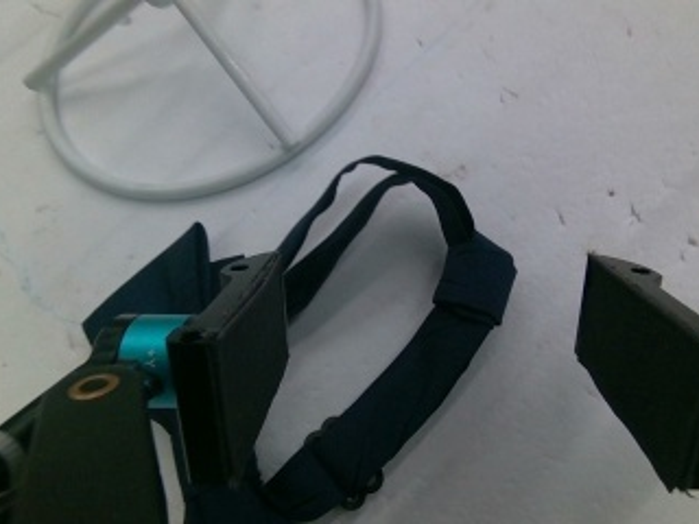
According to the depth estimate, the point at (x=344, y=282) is 0.144m from the camera.
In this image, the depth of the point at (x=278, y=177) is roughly 0.162m.
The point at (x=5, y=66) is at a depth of 0.211m.
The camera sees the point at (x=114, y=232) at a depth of 0.168m.
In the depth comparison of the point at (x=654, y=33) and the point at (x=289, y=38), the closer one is the point at (x=654, y=33).
